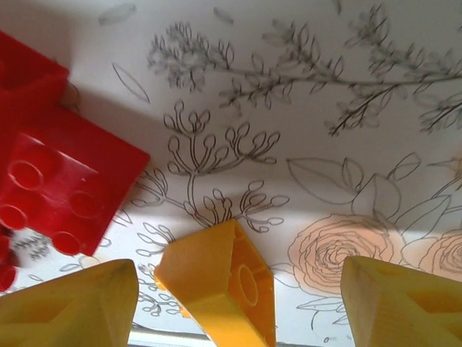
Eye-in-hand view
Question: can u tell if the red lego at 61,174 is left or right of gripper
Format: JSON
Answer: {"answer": "left"}

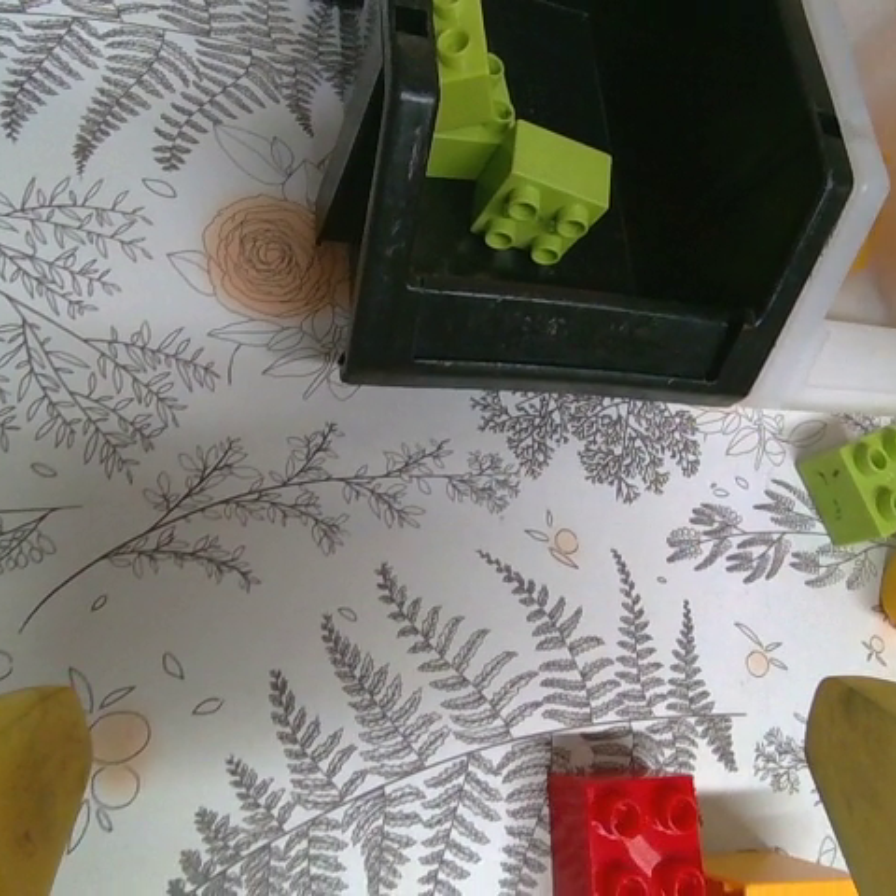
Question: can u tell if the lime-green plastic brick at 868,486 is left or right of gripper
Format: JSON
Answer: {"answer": "right"}

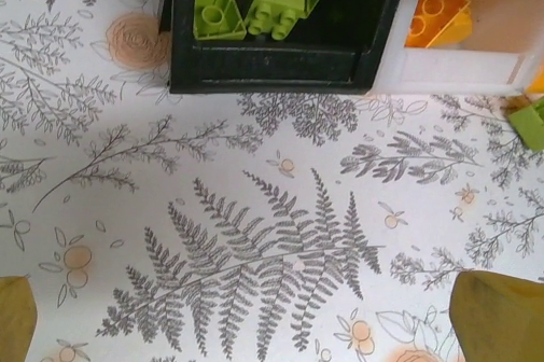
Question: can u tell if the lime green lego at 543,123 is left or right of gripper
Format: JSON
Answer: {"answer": "right"}

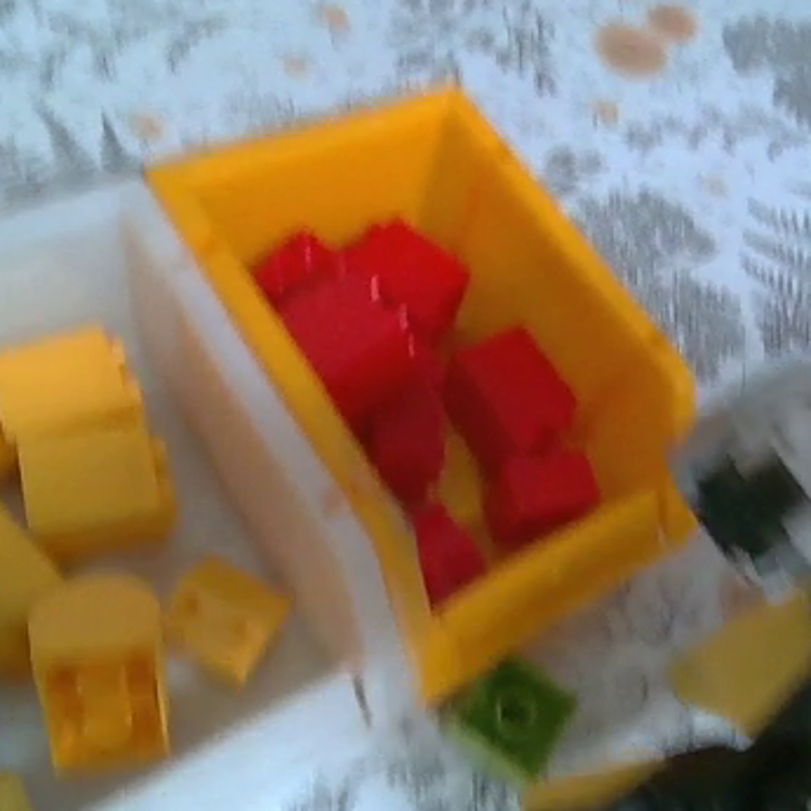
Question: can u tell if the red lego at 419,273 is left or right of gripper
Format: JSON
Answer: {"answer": "left"}

